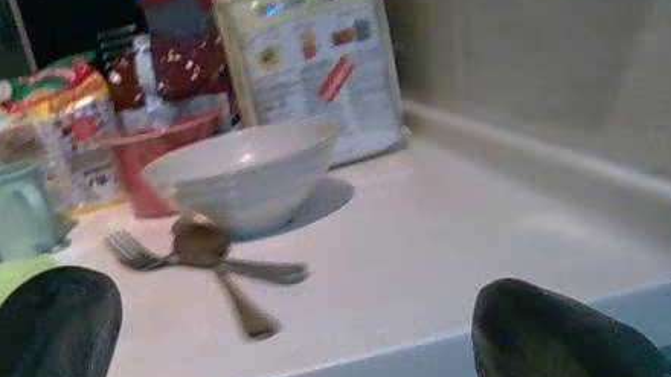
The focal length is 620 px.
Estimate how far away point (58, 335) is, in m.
0.077
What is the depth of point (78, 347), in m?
0.083
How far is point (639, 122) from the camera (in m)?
0.318
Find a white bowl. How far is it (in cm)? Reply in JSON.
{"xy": [247, 179], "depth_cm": 43.0}
